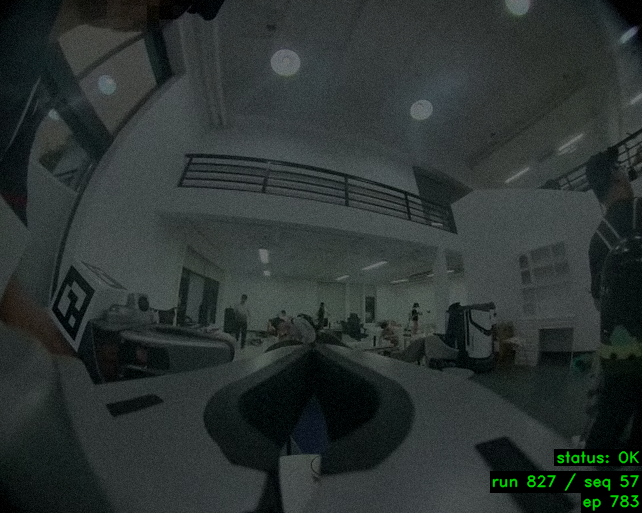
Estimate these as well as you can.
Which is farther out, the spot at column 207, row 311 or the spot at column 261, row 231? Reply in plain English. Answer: The spot at column 207, row 311 is deeper.
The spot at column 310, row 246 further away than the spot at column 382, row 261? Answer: No
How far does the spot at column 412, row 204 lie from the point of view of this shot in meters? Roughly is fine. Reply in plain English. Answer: About 4.6 meters from the camera.
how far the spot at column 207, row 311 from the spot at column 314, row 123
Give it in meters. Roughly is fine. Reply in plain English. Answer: Somewhere around 7.5 meters.
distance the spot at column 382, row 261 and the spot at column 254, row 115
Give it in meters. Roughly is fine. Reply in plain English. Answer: Roughly 5.9 meters.
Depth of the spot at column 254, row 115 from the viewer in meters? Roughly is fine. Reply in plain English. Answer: The camera is 3.7 meters from the spot at column 254, row 115.
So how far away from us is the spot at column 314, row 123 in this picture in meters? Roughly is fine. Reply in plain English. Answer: Its depth is about 4.1 meters.
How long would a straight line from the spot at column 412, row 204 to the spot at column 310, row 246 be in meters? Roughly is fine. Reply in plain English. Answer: That's roughly 3.2 meters.
